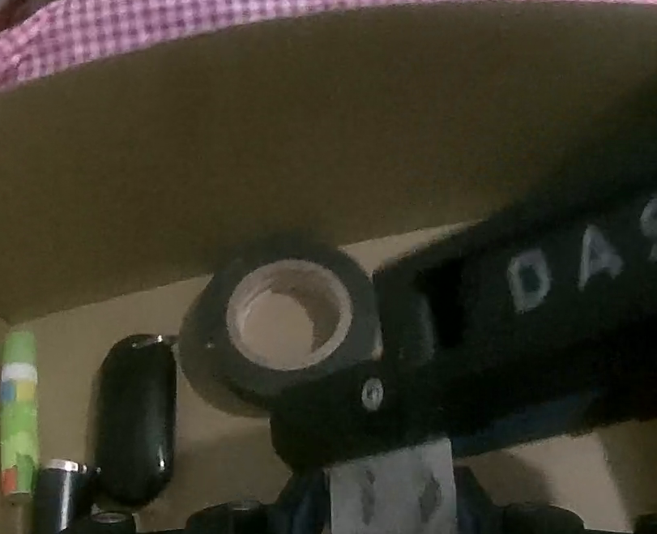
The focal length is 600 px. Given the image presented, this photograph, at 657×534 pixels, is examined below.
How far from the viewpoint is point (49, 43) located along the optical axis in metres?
0.315

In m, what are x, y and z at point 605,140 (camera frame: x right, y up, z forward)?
(0.116, 0.057, 0.238)

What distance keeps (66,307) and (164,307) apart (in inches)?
1.76

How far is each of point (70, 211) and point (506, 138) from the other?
0.543 ft

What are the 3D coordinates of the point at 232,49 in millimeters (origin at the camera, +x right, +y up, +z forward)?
(-29, 65, 173)

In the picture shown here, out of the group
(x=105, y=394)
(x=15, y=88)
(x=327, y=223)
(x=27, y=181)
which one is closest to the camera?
(x=15, y=88)

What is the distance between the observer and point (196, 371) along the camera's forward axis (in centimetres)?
22.6

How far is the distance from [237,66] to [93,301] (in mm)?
122

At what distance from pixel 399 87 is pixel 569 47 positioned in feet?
0.207

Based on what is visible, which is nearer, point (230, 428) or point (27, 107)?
point (27, 107)

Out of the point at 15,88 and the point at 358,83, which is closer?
the point at 15,88

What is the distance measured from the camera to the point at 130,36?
32.4 cm

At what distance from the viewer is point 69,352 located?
232mm

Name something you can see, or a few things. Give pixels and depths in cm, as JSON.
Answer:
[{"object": "small dark cylinder", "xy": [59, 493], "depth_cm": 18.5}, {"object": "white charger", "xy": [391, 517], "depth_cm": 11.3}, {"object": "open cardboard box", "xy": [191, 193], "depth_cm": 21.6}]

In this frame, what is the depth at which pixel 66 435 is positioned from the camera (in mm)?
211

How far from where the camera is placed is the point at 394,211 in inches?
9.86

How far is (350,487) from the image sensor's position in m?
0.116

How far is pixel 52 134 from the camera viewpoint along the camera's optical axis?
17.8cm
